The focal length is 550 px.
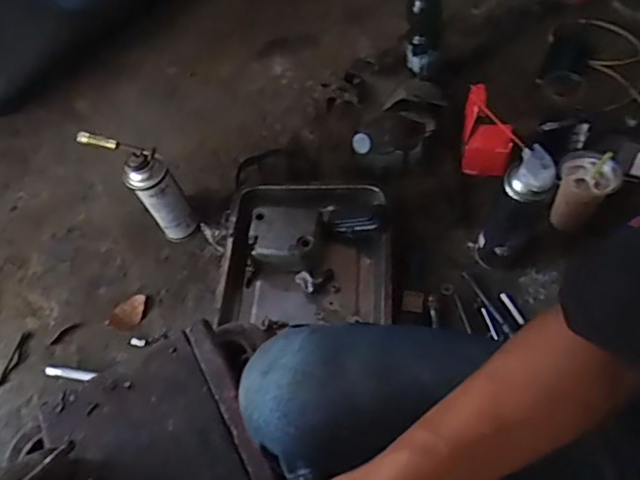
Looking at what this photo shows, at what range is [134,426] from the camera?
1.626 feet

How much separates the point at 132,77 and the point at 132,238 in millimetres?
466

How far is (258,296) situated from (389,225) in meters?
0.236

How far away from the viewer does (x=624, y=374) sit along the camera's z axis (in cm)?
35.2

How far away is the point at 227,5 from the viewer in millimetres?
1384

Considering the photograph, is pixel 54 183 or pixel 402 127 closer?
pixel 402 127

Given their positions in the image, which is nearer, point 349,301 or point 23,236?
point 349,301

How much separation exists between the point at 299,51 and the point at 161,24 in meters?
0.410

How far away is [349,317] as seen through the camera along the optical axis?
0.830 meters

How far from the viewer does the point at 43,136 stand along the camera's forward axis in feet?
3.786

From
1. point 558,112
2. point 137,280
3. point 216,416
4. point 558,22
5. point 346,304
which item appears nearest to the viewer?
point 216,416

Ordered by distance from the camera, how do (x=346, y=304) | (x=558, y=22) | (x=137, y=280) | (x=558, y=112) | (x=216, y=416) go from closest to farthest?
(x=216, y=416)
(x=346, y=304)
(x=137, y=280)
(x=558, y=112)
(x=558, y=22)

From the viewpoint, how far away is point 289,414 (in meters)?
0.376

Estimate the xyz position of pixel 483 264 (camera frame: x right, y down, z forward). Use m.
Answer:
(0.260, 0.040, 0.871)

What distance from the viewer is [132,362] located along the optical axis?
20.89 inches

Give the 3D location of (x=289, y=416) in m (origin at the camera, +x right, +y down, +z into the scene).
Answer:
(-0.021, 0.121, 0.376)

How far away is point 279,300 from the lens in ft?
2.796

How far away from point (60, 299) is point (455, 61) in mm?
862

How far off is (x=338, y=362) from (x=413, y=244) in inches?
20.69

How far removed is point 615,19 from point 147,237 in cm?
105.2

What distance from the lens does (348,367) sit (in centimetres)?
40.1

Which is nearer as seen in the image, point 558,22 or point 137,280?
point 137,280

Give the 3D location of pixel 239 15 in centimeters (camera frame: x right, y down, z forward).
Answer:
(-19.9, -55.6, 135.8)
